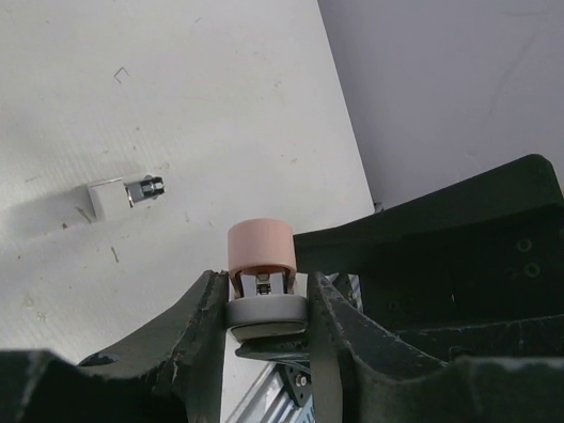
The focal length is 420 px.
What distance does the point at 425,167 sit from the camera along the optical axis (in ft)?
2.27

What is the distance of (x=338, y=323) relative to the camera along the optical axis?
0.10 m

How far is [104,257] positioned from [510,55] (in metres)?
0.57

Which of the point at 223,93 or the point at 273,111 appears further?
the point at 273,111

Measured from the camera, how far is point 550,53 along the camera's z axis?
0.56 m

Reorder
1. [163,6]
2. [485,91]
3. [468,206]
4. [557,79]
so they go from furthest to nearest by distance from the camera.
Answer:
[485,91], [557,79], [163,6], [468,206]

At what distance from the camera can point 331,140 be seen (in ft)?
2.02

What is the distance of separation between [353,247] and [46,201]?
8.22 inches

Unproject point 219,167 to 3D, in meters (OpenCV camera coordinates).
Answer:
(-0.061, -0.043, 0.411)

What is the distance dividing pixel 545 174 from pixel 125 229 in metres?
0.27

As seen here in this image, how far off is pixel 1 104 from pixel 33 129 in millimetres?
22

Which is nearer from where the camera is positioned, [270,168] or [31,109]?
[31,109]

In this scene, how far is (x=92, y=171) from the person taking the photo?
0.975 ft

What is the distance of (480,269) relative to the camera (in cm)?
17.2

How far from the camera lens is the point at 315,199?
1.841 ft

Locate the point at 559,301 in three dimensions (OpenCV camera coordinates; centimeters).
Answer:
(9.9, 3.2, 15.1)

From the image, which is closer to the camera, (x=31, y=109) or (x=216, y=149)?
(x=31, y=109)

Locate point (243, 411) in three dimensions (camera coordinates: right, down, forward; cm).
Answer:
(-3.9, 20.1, 41.1)

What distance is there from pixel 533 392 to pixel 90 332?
302 mm

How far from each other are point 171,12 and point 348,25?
1.158 ft

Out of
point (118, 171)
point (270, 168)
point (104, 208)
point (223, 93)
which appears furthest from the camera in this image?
point (270, 168)

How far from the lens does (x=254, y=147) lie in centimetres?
46.1

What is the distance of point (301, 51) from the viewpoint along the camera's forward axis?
56.8 centimetres
